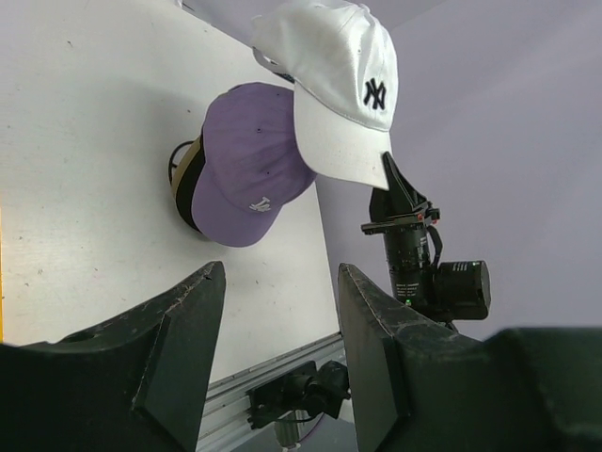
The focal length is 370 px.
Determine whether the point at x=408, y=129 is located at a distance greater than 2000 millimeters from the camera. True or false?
false
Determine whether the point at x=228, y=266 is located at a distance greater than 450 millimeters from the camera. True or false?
true
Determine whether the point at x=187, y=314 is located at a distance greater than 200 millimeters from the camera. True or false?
false
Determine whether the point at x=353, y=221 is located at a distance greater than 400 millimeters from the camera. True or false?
true
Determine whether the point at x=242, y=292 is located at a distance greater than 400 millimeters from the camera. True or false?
true
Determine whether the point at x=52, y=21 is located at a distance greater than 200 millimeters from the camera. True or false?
true
